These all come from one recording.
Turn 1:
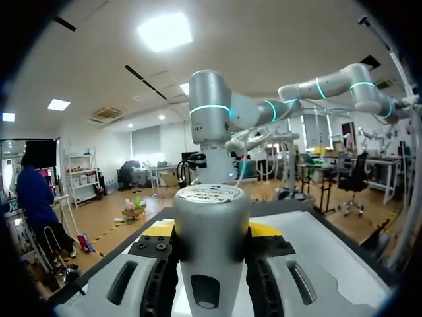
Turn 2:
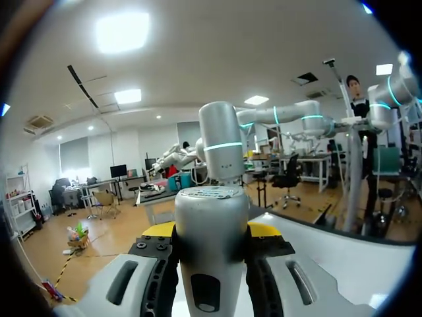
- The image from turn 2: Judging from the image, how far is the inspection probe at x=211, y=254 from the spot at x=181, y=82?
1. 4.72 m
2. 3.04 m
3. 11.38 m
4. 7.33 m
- 2. 3.04 m
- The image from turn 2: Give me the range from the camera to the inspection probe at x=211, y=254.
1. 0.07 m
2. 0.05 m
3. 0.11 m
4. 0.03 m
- 1. 0.07 m
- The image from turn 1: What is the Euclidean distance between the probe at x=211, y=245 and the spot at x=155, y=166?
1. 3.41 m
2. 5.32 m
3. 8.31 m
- 2. 5.32 m
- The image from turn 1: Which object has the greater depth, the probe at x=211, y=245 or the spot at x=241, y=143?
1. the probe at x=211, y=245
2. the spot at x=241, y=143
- 2. the spot at x=241, y=143
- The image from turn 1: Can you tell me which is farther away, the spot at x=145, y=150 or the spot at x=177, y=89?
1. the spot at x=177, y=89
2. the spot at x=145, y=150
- 2. the spot at x=145, y=150
